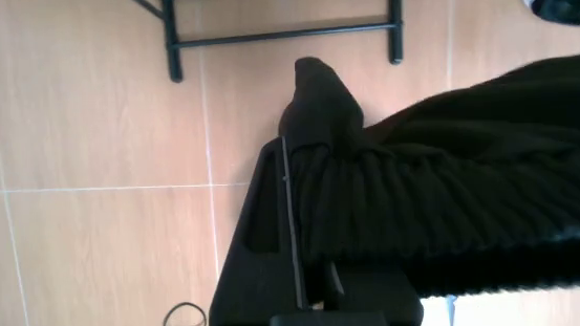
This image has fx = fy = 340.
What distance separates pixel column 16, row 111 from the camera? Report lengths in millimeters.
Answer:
1237 millimeters
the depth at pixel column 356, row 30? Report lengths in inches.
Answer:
46.4 inches
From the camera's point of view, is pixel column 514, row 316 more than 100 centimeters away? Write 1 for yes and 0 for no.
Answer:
1
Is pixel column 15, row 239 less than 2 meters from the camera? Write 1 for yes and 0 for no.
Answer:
1
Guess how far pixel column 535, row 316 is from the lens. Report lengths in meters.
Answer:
1.291 meters
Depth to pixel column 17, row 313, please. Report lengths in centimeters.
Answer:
136.0 centimeters
